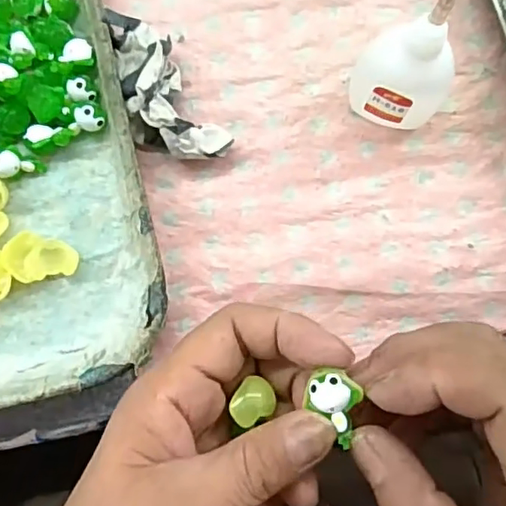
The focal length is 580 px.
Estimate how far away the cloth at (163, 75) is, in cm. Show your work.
Opposite edges: (105, 8), (195, 160)
Real span: about 8.9 cm
Apparent span = sqrt((195 - 105)^2 + (160 - 8)^2) = 177 px
Depth = focal length * real span / apparent span = 580 * 8.9 / 177 = 29.2 cm
